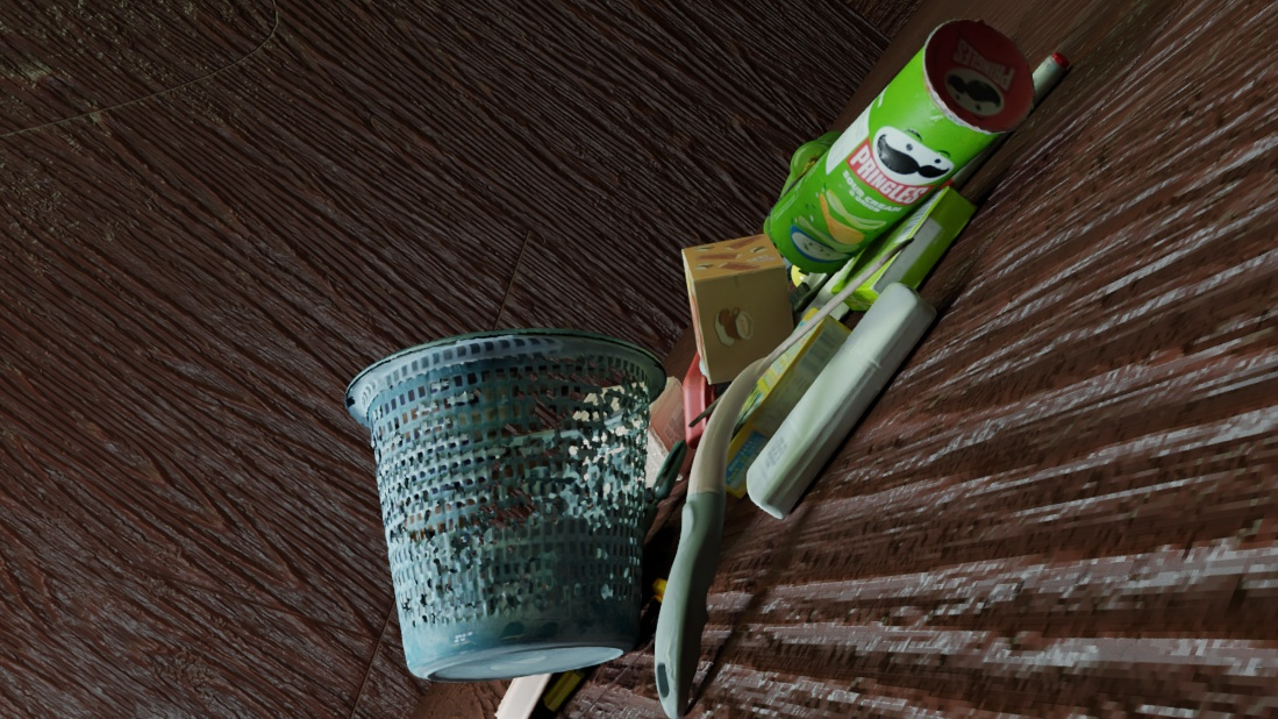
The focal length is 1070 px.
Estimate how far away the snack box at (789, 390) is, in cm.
76.7
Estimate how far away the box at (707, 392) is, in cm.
101.6
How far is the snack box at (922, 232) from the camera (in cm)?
74.3
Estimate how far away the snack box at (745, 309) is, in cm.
89.7
